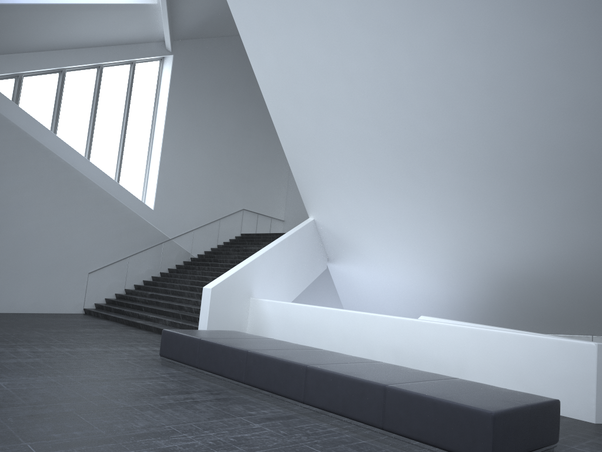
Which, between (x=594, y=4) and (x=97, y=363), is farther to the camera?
(x=97, y=363)

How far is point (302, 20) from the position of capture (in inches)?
420

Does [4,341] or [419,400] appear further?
[4,341]

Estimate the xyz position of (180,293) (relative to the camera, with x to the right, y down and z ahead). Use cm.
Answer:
(-364, 205, 1577)

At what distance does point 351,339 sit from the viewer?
1058cm

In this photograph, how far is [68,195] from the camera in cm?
1585

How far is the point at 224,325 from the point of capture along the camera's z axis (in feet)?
39.7

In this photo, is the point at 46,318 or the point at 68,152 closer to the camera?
the point at 46,318

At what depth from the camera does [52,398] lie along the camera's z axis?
5752 millimetres

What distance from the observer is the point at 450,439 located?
469 centimetres

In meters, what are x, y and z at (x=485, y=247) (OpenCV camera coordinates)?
(4.13, 0.48, 11.68)

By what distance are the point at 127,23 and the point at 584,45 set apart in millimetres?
13710

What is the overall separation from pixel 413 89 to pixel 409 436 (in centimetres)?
676

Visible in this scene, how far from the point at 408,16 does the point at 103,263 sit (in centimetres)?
1257

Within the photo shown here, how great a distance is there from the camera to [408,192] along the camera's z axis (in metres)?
12.3

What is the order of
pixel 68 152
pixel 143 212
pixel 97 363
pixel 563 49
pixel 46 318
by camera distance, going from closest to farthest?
1. pixel 563 49
2. pixel 97 363
3. pixel 46 318
4. pixel 68 152
5. pixel 143 212

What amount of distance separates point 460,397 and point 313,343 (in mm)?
6526

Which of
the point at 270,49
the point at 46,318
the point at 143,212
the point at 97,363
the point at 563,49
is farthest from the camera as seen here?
the point at 143,212

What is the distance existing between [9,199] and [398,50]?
11199 mm

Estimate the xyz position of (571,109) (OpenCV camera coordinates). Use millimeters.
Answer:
(4076, -1748, 7850)

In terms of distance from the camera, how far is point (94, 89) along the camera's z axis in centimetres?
1721

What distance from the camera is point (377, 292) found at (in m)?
17.5

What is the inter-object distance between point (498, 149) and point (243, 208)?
15131 millimetres
